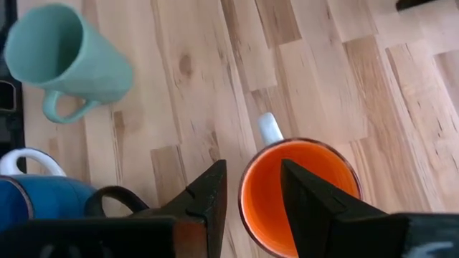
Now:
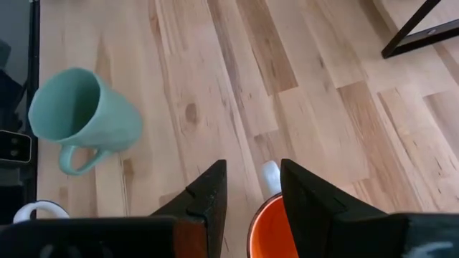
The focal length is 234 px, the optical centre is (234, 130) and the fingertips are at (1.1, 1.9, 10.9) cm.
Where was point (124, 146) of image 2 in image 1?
[114, 97]
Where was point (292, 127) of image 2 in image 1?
[291, 83]
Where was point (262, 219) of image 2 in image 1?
[254, 169]
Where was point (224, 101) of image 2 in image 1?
[221, 53]
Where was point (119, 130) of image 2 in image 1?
[106, 78]
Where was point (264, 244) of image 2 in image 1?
[255, 188]
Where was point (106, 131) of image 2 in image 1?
[92, 78]
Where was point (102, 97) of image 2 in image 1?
[86, 39]
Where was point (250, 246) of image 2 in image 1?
[242, 197]
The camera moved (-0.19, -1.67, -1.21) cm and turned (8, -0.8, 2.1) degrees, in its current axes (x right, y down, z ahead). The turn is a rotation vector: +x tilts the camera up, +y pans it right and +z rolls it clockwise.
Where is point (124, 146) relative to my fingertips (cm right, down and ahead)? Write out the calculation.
Match in image 1: (114, 97)
Lens distortion: small
Corrected for the turn = (114, 97) rotated by (-8, 0.8, -2.1) degrees = (119, 134)
Shift in y = 134 - 146 = -12 px
Pixels from centre = 134 - 130 = 4 px
Depth = (focal length · move down - pixels from centre · move ahead) / shift = (234 · (-1.67) - 4 · (-1.21)) / (-12) = (-390.78 - (-4.84)) / (-12) = -385.94 / (-12) = 32.2 cm
Right of the camera = (x - centre x) · depth / focal length = (124 - 234) · 32.2 / 234 = -15.1 cm
Down from the camera = (y - centre y) · depth / focal length = (146 - 130) · 32.2 / 234 = 2.2 cm
Offset = (right, down, depth) - fingertips = (-15.1, 2.2, 32.2) - (1.1, 1.9, 10.9) = (-16.2, 0.3, 21.3) cm
Is that point where the fingertips would close? no
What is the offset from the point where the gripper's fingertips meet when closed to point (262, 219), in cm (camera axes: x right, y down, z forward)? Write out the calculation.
Match in image 1: (254, 169)
Lens distortion: small
Corrected for the turn = (254, 169) rotated by (-8, 0.8, -2.1) degrees = (260, 203)
Shift in y = 203 - 219 = -16 px
Pixels from centre = 203 - 130 = 73 px
Depth = (focal length · move down - pixels from centre · move ahead) / shift = (234 · (-1.67) - 73 · (-1.21)) / (-16) = (-390.78 - (-88.33)) / (-16) = -302.45 / (-16) = 18.9 cm
Right of the camera = (x - centre x) · depth / focal length = (262 - 234) · 18.9 / 234 = 2.3 cm
Down from the camera = (y - centre y) · depth / focal length = (219 - 130) · 18.9 / 234 = 7.2 cm
Offset = (right, down, depth) - fingertips = (2.3, 7.2, 18.9) - (1.1, 1.9, 10.9) = (1.2, 5.3, 8.0) cm
Is that point where the fingertips would close? no
